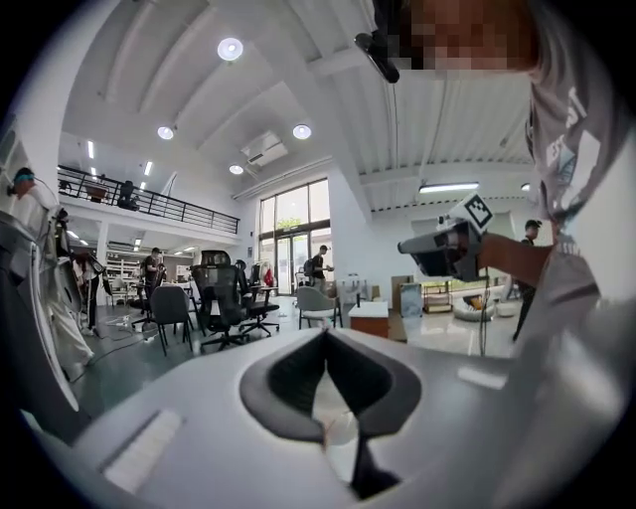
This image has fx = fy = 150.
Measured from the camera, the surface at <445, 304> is 3281 millimeters away.
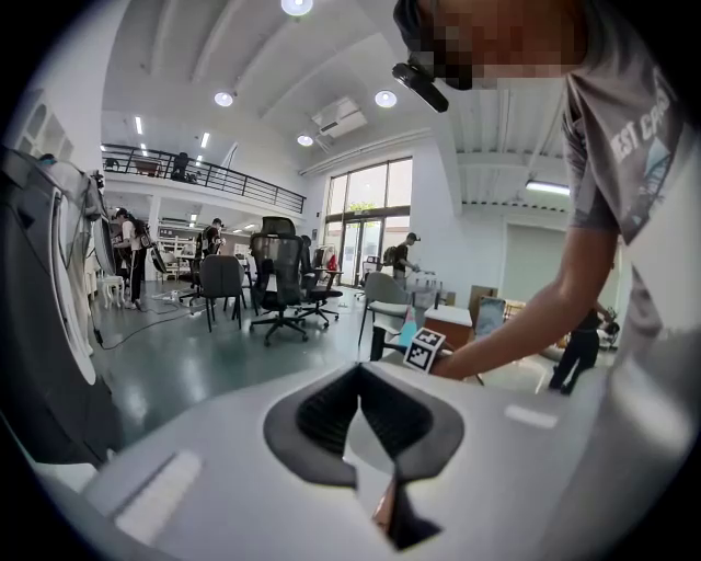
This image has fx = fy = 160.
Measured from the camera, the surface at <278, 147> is 5178 millimeters away.
